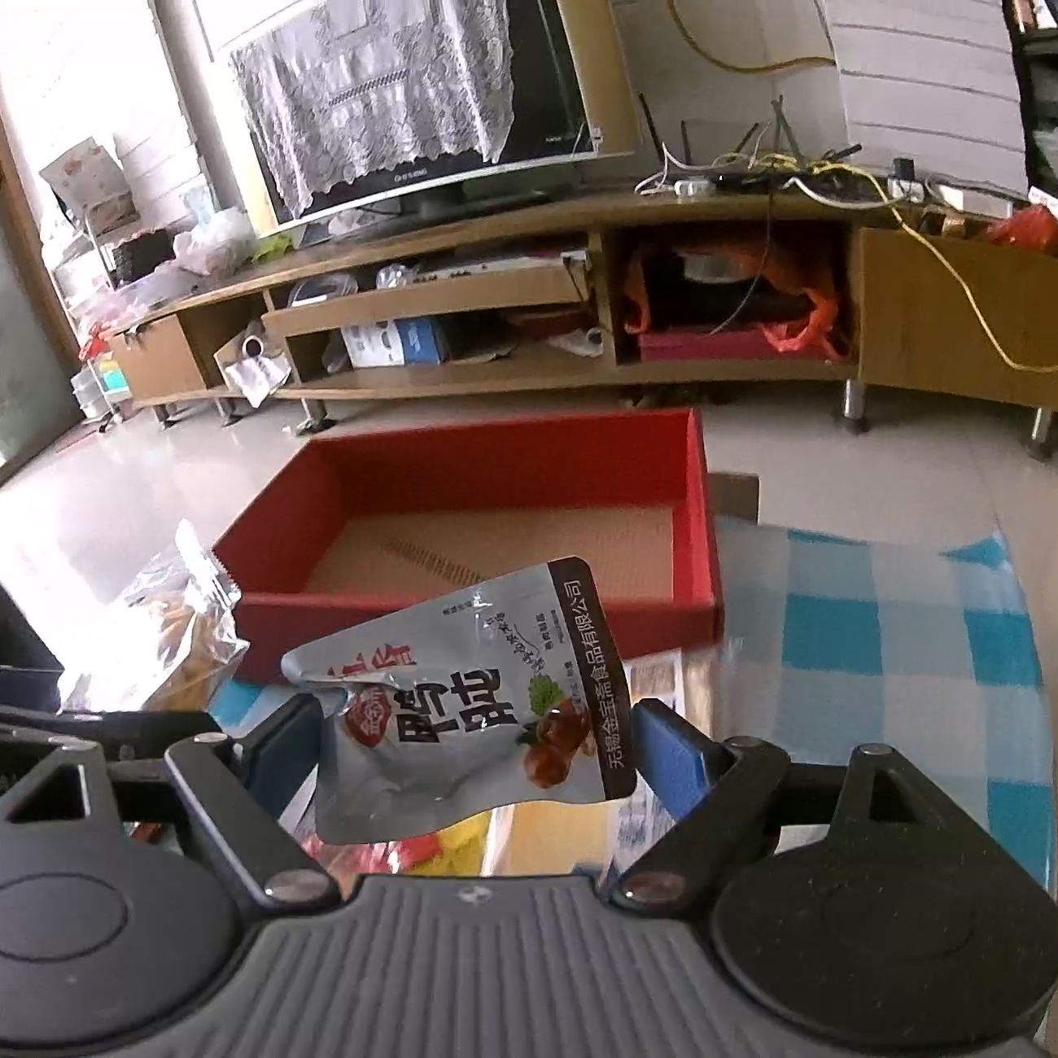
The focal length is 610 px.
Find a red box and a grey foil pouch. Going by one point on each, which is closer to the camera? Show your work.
Red box: at (701, 529), depth ≈ 27.2 cm
Grey foil pouch: at (469, 700), depth ≈ 13.9 cm
Depths: 13.9 < 27.2
Closer: grey foil pouch
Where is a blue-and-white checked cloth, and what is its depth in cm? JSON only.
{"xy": [876, 651], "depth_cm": 25.9}
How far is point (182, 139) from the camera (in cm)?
129.0
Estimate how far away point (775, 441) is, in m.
0.883
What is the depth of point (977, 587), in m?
0.265
